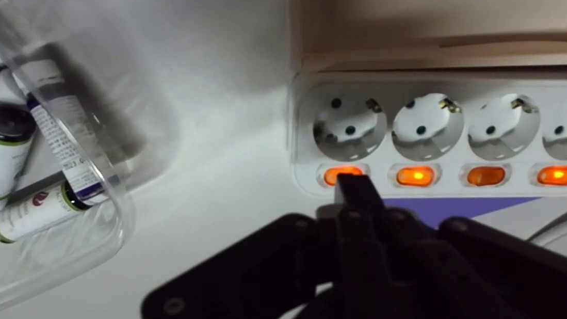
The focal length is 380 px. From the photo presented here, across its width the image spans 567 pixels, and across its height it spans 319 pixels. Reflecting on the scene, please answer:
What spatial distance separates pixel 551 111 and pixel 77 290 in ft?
1.109

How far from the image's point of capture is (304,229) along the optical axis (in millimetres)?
117

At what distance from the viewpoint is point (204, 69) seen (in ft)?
0.740

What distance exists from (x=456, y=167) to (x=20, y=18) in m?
0.254

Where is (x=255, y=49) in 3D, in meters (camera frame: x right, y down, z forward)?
(-0.016, -0.065, 0.222)

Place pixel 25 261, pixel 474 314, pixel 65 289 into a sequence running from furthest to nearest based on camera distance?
pixel 65 289 > pixel 25 261 > pixel 474 314

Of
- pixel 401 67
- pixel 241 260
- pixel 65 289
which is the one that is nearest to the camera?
pixel 241 260

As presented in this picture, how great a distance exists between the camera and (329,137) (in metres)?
0.212

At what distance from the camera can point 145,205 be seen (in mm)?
264

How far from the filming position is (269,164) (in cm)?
25.5

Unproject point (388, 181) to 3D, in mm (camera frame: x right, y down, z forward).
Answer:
(60, 13, 215)

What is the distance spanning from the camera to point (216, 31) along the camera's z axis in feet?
0.711

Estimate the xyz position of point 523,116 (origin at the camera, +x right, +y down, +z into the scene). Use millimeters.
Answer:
(136, -24, 212)

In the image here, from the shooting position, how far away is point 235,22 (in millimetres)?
215

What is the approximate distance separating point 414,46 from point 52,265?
243mm

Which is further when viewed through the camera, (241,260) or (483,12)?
(483,12)

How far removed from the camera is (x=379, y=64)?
0.196 meters

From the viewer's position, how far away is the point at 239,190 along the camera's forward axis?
10.35 inches

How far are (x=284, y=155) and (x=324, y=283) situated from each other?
0.133 meters

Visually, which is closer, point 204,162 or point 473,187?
point 473,187

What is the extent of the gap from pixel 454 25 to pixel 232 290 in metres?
0.196

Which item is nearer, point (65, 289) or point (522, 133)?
point (522, 133)

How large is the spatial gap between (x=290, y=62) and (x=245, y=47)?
28mm
